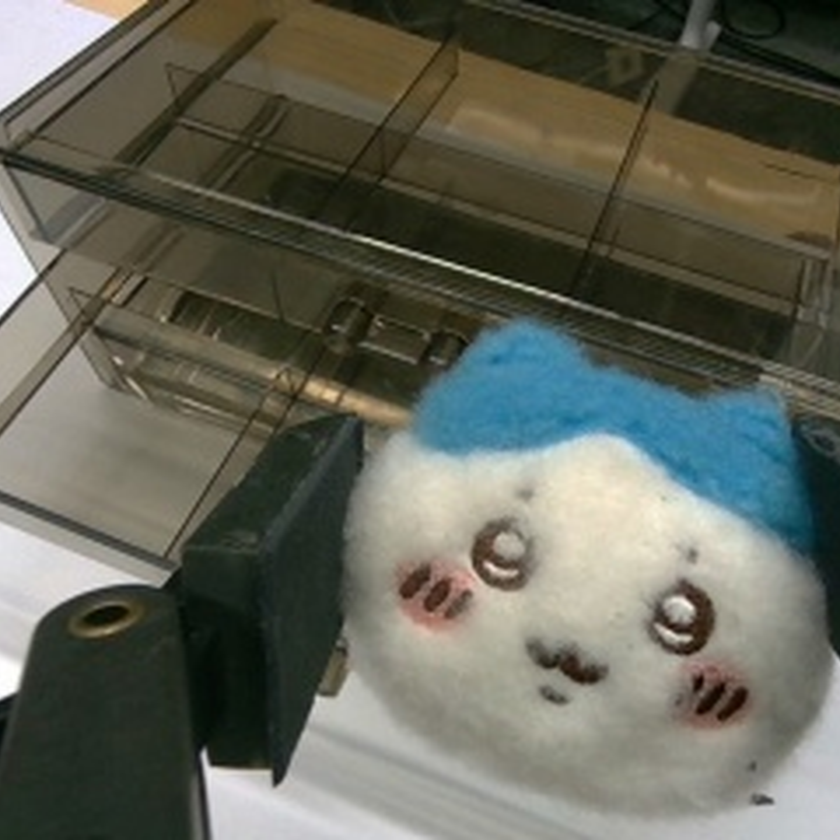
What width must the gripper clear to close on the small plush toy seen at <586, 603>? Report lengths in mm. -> I'd say 51 mm.
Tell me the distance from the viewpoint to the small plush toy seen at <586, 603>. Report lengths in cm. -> It's 7.0 cm away.
